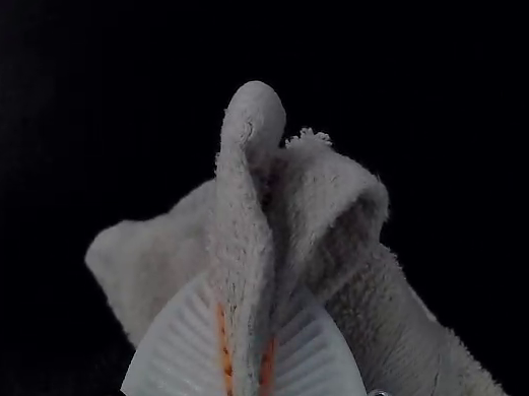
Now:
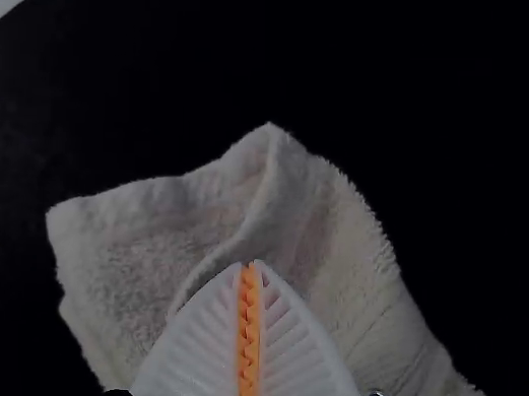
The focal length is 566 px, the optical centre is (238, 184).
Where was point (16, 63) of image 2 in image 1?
[36, 20]
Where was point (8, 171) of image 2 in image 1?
[28, 122]
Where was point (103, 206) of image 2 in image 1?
moved
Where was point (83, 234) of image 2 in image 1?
moved
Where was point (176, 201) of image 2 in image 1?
moved
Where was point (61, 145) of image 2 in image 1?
[82, 100]
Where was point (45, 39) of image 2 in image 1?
out of view
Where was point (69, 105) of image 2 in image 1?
[90, 62]
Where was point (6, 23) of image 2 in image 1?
out of view
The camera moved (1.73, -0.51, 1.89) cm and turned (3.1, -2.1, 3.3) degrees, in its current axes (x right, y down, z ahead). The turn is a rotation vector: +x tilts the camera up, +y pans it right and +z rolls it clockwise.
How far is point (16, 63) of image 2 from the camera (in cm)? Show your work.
Match in image 1: (36, 20)
Lens distortion: too large to triangulate
Depth ≈ 36.1 cm
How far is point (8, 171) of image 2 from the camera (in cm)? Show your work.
Match in image 1: (28, 122)
Lens distortion: too large to triangulate
Depth ≈ 29.9 cm
